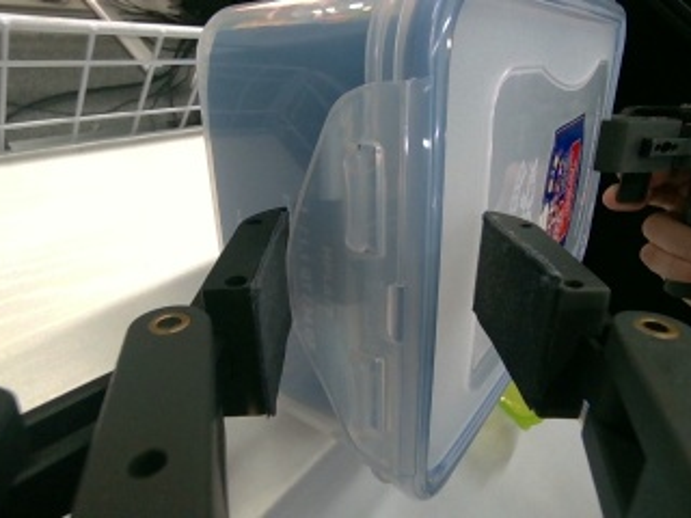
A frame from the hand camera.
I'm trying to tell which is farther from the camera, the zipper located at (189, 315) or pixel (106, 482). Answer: zipper not visible
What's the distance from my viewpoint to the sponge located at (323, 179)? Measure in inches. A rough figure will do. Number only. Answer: can't see any sponge
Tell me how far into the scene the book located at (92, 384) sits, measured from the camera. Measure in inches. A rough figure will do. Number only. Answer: not visible
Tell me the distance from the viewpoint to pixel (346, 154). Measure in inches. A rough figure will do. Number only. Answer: 4
